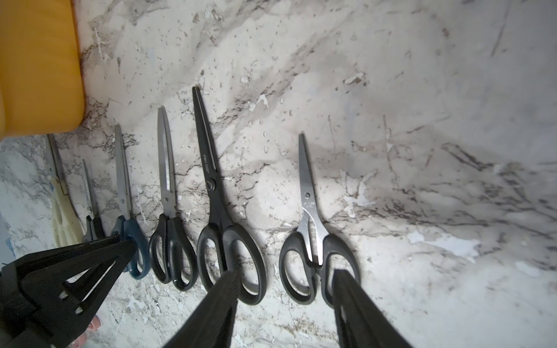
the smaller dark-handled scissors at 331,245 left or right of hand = right
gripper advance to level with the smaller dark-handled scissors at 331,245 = 3.5cm
